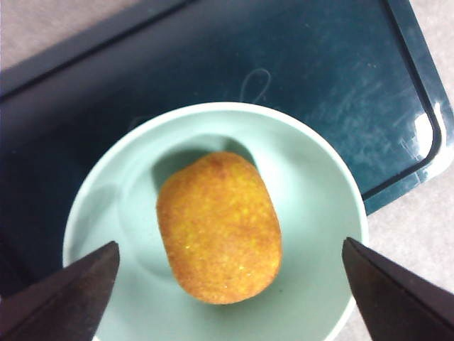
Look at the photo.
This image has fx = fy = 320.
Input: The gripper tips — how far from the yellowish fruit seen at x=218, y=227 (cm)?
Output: 2.0 centimetres.
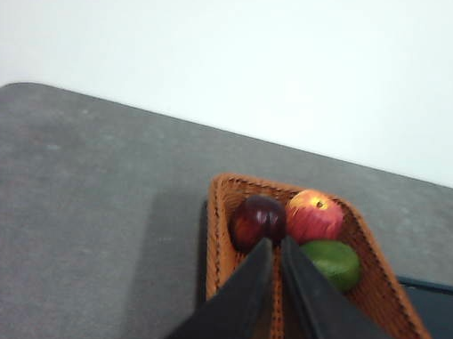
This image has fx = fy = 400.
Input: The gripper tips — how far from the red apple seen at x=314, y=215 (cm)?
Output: 33.2 centimetres.
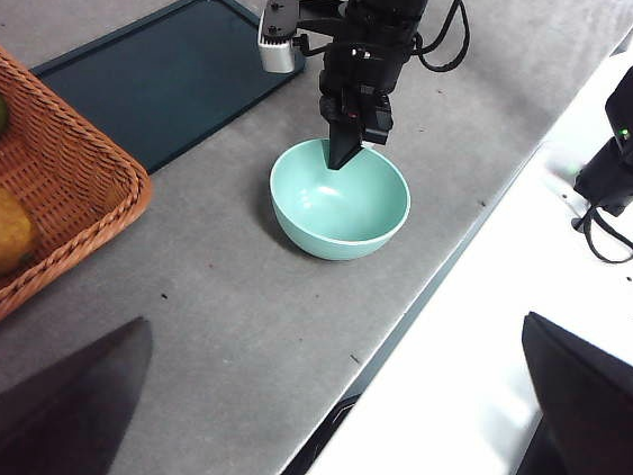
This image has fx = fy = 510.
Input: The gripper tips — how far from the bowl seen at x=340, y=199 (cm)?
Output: 36.2 centimetres.
